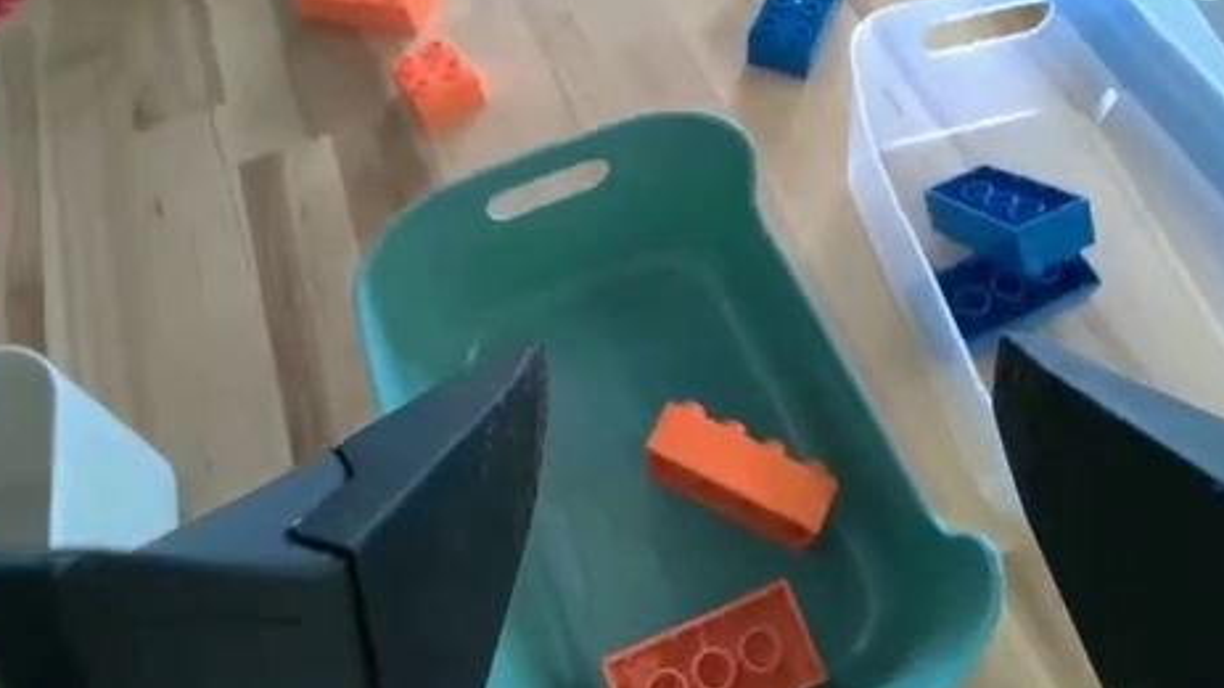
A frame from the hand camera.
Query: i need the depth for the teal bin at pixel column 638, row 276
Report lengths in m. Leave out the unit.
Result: 0.363
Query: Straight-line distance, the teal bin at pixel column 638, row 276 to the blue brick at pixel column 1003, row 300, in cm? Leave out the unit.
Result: 14.7
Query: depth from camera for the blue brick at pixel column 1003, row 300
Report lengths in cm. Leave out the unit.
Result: 33.5
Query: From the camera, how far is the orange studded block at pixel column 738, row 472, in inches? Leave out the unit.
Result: 11.6
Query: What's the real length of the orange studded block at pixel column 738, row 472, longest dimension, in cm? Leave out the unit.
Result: 6.6
